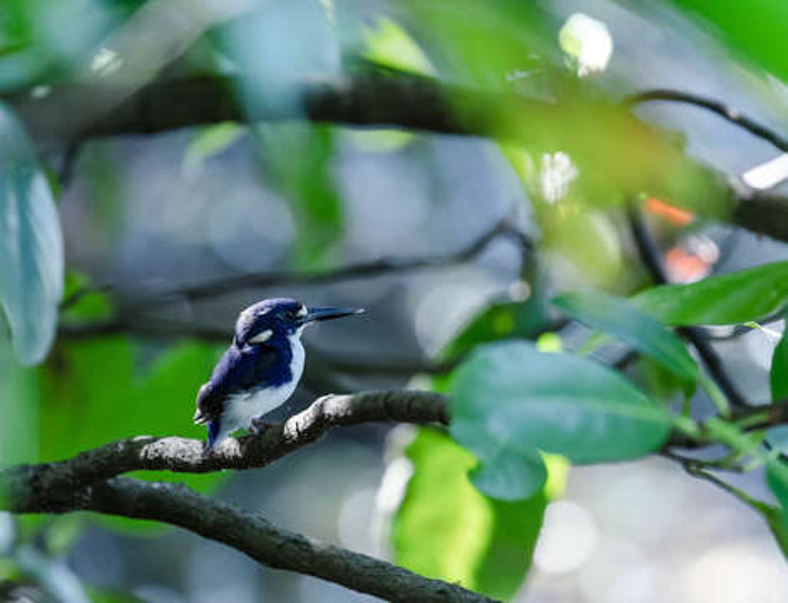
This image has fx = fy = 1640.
Query: How wide is the kingfisher at (258, 367), for grasping purposes?
(A) 140 millimetres
(B) 260 millimetres
(C) 75 millimetres
(D) 40 millimetres
Result: (D) 40 millimetres
Query: How far back from the lens is the kingfisher at (258, 367)?
(A) 582 millimetres
(B) 1796 millimetres
(C) 848 millimetres
(D) 1234 millimetres
Result: (C) 848 millimetres
